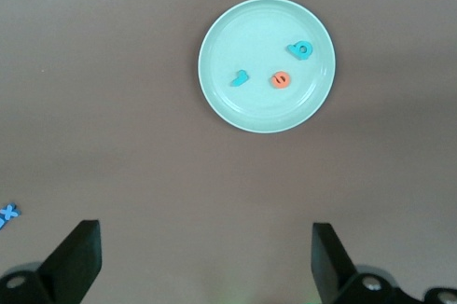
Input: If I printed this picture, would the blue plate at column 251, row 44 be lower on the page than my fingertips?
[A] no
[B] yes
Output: [A]
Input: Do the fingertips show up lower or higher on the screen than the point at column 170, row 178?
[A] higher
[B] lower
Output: [B]
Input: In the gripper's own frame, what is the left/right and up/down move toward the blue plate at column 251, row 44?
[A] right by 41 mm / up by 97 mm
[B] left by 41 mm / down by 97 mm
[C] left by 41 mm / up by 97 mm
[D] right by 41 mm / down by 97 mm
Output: [A]
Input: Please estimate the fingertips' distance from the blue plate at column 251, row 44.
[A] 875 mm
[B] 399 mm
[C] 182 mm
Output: [B]
